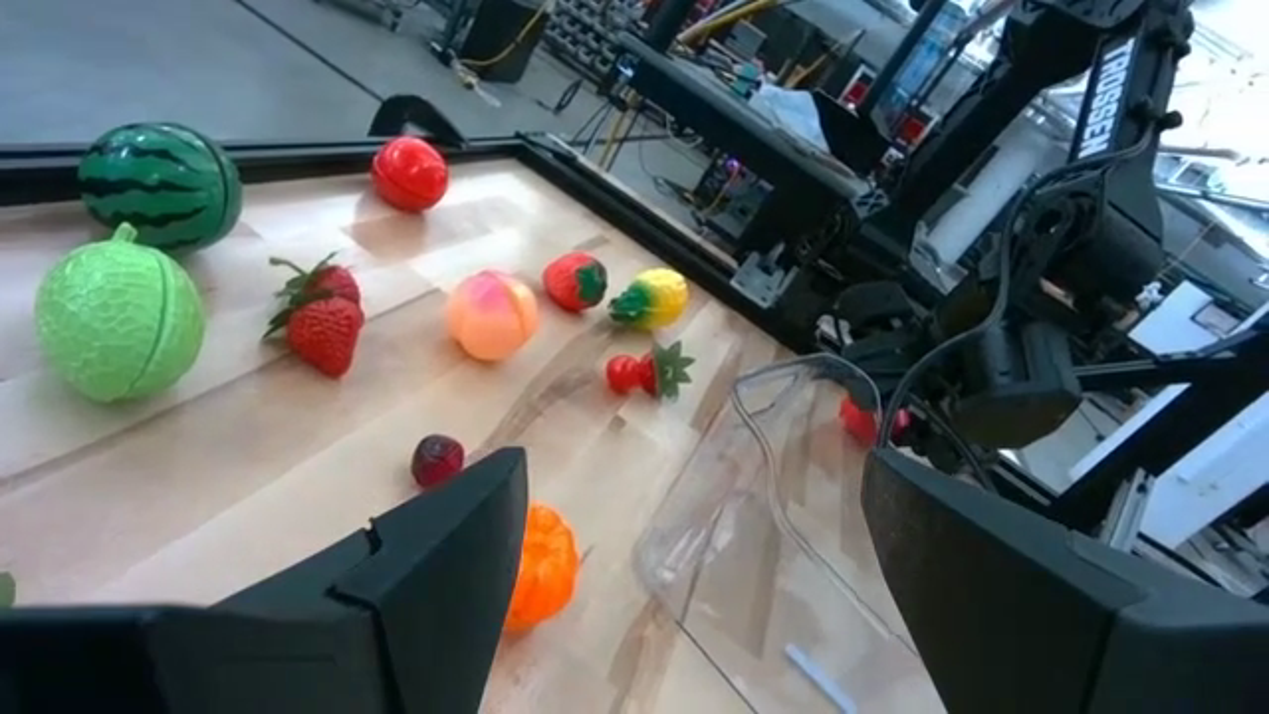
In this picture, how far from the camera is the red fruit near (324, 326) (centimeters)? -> 29.9 centimeters.
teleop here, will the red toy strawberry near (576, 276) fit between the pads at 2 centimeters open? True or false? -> False.
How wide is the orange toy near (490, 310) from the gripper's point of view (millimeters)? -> 50 millimeters.
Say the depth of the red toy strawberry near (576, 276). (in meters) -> 0.478 meters.
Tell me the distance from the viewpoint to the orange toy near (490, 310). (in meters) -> 0.364 meters.
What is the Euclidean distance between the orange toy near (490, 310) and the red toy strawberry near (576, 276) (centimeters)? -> 12.5 centimeters.
